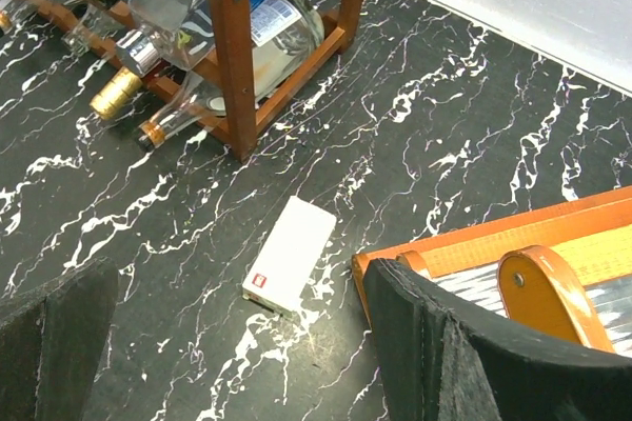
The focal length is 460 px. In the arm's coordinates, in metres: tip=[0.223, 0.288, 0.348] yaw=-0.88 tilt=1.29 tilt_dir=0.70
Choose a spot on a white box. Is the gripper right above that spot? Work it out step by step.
White box: pixel (292, 251)
Where the gripper would land: (271, 368)
Gap right in the image ~ 0.023 m
Gap up in the image ~ 0.109 m
Image right, in the arm's axes = (cos(yaw), sin(yaw)) = (cos(-0.88), sin(-0.88)) = (0.637, -0.771)
Image up, in the arm's axes = (-sin(yaw), cos(yaw)) = (0.771, 0.637)
Move = gap right * image right + gap up * image up = 0.023 * (0.637, -0.771) + 0.109 * (0.771, 0.637) = (0.099, 0.052) m
Target = tip + move = (0.223, 0.288) + (0.099, 0.052) = (0.322, 0.340) m
Distance to move = sqrt(0.099**2 + 0.052**2) = 0.112 m
Lined up (within 0.02 m)? 0.112 >= 0.02, so no
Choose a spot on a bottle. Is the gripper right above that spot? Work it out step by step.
Bottle: pixel (289, 27)
Where the gripper would land: (271, 368)
Gap right in the image ~ 0.028 m
Gap up in the image ~ 0.361 m
Image right, in the arm's axes = (cos(yaw), sin(yaw)) = (cos(-0.88), sin(-0.88)) = (0.637, -0.771)
Image up, in the arm's axes = (-sin(yaw), cos(yaw)) = (0.771, 0.637)
Move = gap right * image right + gap up * image up = 0.028 * (0.637, -0.771) + 0.361 * (0.771, 0.637) = (0.296, 0.208) m
Target = tip + move = (0.223, 0.288) + (0.296, 0.208) = (0.519, 0.496) m
Distance to move = sqrt(0.296**2 + 0.208**2) = 0.362 m
Lined up (within 0.02 m)? 0.362 >= 0.02, so no
